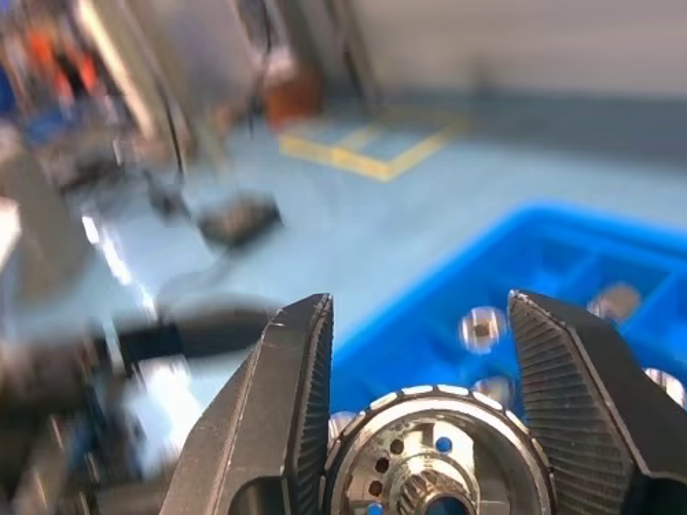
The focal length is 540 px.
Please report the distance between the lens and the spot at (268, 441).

About 6.3 centimeters.

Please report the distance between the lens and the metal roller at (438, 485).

About 7.8 centimeters.

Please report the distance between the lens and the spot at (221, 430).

About 6.6 centimeters.

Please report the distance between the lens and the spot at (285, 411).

About 6.7 centimeters.

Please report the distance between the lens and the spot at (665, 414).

About 6.4 centimeters.

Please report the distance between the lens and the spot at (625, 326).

About 29.9 centimeters.

